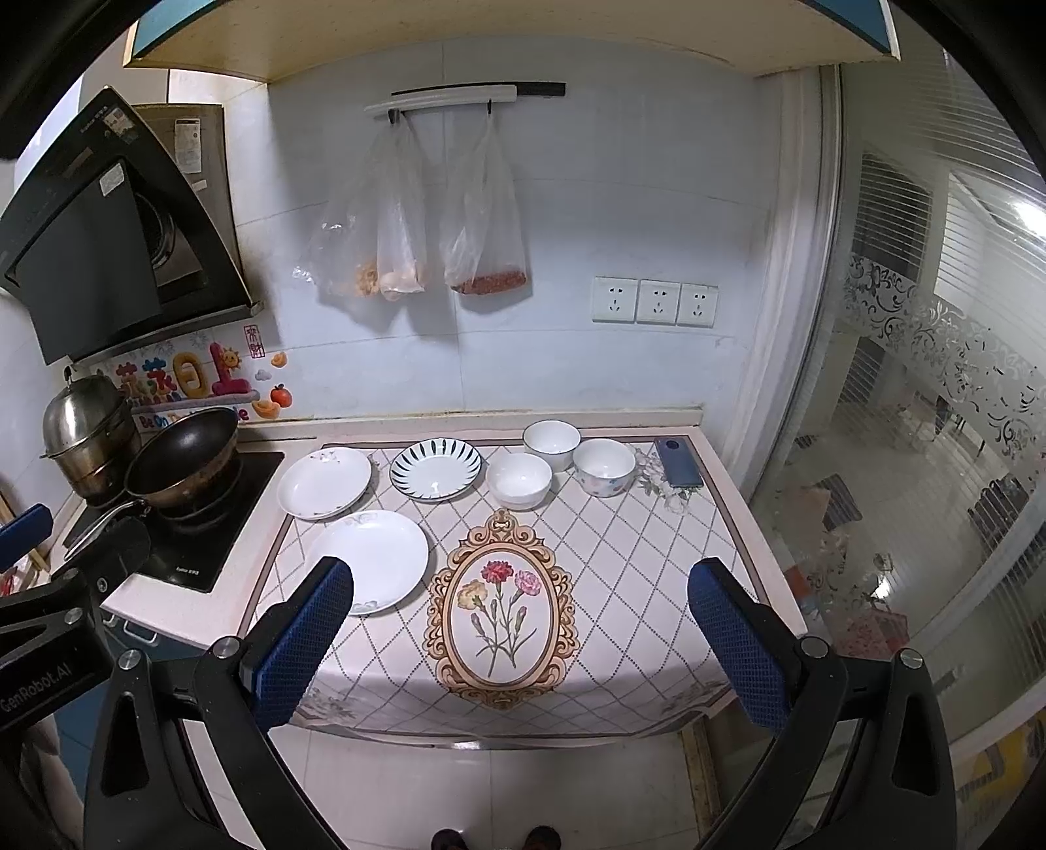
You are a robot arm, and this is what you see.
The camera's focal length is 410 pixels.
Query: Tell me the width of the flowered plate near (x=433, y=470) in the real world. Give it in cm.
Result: 17.9 cm
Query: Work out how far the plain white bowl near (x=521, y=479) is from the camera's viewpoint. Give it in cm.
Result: 72.8 cm
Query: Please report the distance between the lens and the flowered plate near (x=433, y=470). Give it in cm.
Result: 78.3 cm
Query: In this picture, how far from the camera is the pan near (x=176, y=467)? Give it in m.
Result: 0.677 m
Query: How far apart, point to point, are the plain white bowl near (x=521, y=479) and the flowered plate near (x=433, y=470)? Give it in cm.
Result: 18.1 cm
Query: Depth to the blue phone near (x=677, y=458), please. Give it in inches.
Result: 31.3 in
